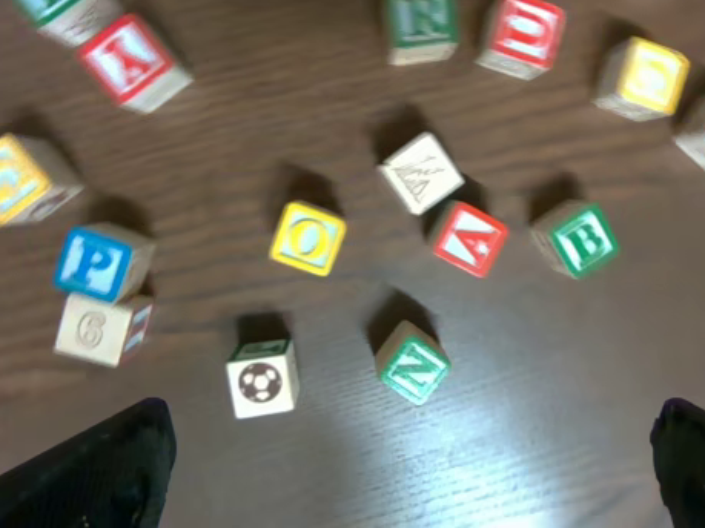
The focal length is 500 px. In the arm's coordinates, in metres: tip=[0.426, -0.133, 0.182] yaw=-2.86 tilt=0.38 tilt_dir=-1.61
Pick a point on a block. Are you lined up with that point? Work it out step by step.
Block: at (17, 181)
Going straight down, the gripper lands at: (365, 279)
Offset right in the picture ≈ -0.161 m
Offset up in the picture ≈ 0.052 m
Picture right, in the arm's axes = (cos(yaw), sin(yaw)) = (cos(-2.86), sin(-2.86)) = (-0.961, -0.278)
Picture up, in the arm's axes = (-sin(yaw), cos(yaw)) = (0.278, -0.961)
Move = offset right × picture right + offset up × picture up = -0.161 × (-0.961, -0.278) + 0.052 × (0.278, -0.961) = (0.169, -0.005) m
New position = tip + move = (0.426, -0.133) + (0.169, -0.005) = (0.595, -0.138) m
Distance to move = √(0.169² + (-0.005)²) = 0.169 m
Lined up (within 0.02 m)? 0.169 ≥ 0.02, so no
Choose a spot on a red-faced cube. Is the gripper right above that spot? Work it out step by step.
Red-faced cube: at (472, 234)
Going straight down, the gripper lands at: (365, 279)
Offset right in the picture ≈ 0.052 m
Offset up in the picture ≈ 0.029 m
Picture right, in the arm's axes = (cos(yaw), sin(yaw)) = (cos(-2.86), sin(-2.86)) = (-0.961, -0.278)
Picture up, in the arm's axes = (-sin(yaw), cos(yaw)) = (0.278, -0.961)
Move = offset right × picture right + offset up × picture up = 0.052 × (-0.961, -0.278) + 0.029 × (0.278, -0.961) = (-0.042, -0.042) m
New position = tip + move = (0.426, -0.133) + (-0.042, -0.042) = (0.384, -0.175) m
Distance to move = √((-0.042)² + (-0.042)²) = 0.059 m
Lined up (within 0.02 m)? 0.059 ≥ 0.02, so no
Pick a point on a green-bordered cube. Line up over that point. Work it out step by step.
Green-bordered cube: at (421, 5)
Going straight down, the gripper lands at: (365, 279)
Offset right in the picture ≈ 0.024 m
Offset up in the picture ≈ 0.137 m
Picture right, in the arm's axes = (cos(yaw), sin(yaw)) = (cos(-2.86), sin(-2.86)) = (-0.961, -0.278)
Picture up, in the arm's axes = (-sin(yaw), cos(yaw)) = (0.278, -0.961)
Move = offset right × picture right + offset up × picture up = 0.024 × (-0.961, -0.278) + 0.137 × (0.278, -0.961) = (0.015, -0.138) m
New position = tip + move = (0.426, -0.133) + (0.015, -0.138) = (0.441, -0.271) m
Distance to move = √(0.015² + (-0.138)²) = 0.139 m
Already lined up (within 0.02 m)? 0.139 ≥ 0.02, so no
